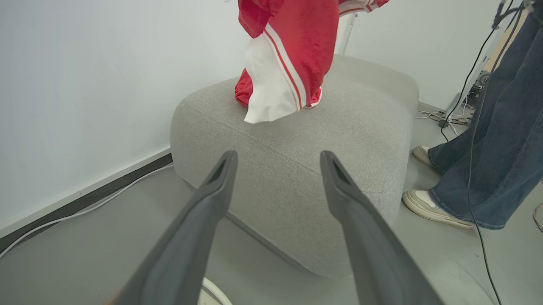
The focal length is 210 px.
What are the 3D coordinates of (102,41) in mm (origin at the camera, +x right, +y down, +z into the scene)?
(-360, -224, 423)

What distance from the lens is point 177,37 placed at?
0.558m

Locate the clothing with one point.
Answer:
[293, 51]

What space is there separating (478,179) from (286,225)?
23.22 inches

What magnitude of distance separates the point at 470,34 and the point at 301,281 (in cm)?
174.9

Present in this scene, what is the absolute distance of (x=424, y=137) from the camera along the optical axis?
116.9cm

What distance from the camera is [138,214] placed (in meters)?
0.546

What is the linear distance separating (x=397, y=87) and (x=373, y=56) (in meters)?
1.007

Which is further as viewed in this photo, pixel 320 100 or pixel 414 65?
pixel 414 65

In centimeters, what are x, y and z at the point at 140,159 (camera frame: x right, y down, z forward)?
(-40.3, 4.0, 62.8)

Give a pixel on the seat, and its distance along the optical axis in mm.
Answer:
(277, 156), 370 mm

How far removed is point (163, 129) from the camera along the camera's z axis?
65.8cm

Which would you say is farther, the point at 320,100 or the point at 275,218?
the point at 320,100

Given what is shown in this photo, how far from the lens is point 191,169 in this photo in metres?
0.502

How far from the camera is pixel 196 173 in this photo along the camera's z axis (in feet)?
1.628

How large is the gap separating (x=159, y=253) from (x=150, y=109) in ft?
2.069

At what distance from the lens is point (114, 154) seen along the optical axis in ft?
1.827

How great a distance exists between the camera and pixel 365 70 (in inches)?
30.85

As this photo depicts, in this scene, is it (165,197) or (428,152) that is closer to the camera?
(165,197)
